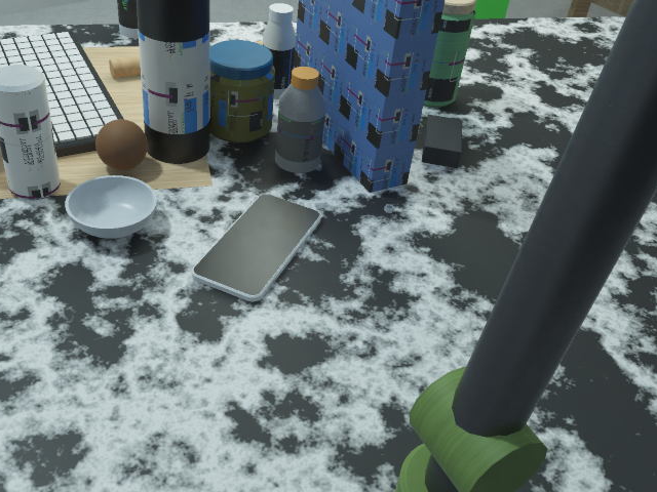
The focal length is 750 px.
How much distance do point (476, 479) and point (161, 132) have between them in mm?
544

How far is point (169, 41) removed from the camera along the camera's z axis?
768 millimetres

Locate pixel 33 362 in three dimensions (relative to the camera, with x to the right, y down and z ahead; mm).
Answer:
(-247, 98, 620)

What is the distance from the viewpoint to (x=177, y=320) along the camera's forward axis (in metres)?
0.674

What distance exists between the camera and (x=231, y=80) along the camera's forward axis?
858mm

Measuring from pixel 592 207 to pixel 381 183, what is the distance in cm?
49.9

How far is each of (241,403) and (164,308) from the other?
13.0 cm

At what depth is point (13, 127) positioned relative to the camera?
72.4 centimetres

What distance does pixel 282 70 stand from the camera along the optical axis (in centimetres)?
97.9

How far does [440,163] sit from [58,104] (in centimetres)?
47.4

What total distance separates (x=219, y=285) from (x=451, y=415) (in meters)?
0.298

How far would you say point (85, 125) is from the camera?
2.875ft

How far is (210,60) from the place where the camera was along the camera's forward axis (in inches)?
33.80

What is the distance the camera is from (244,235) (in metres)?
0.764

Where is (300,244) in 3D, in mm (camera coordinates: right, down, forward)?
(-29, -2, 764)

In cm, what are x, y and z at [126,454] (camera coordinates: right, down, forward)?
(-15.3, 15.8, 56.2)

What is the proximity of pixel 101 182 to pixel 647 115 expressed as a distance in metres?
0.585

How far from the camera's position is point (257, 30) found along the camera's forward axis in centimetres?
116.8
